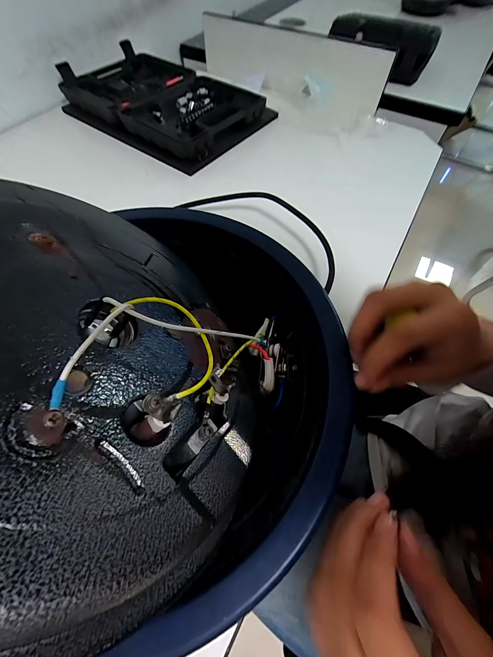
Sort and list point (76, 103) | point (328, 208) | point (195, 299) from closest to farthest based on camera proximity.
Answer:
point (195, 299) < point (76, 103) < point (328, 208)

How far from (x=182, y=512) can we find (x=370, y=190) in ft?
2.44

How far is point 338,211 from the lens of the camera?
71.7cm

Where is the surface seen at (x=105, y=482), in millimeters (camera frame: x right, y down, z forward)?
(-57, 63, 112)

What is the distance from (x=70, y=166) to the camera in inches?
19.63

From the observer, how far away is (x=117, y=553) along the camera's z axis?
0.10 m

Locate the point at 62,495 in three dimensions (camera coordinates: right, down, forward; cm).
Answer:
(-6.8, 6.1, 10.1)

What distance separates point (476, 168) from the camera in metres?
1.91

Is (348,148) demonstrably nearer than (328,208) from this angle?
Yes

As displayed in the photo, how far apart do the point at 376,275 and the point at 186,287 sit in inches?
33.10

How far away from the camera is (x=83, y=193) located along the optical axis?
475 mm

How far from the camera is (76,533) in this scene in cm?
9.8

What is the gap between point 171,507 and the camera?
0.12 metres

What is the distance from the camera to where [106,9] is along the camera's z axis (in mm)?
557

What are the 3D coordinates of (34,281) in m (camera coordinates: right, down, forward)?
(-0.110, -0.024, 0.142)

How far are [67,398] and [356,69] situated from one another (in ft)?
2.75

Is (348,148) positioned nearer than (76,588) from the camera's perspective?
No

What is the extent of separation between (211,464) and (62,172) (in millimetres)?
587

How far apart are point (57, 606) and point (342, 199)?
777mm

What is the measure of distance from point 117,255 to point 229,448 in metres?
0.15

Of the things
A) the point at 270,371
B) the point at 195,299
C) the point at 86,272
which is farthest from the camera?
the point at 195,299

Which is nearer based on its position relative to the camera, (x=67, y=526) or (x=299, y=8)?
(x=67, y=526)

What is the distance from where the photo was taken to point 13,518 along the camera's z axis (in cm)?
9.0
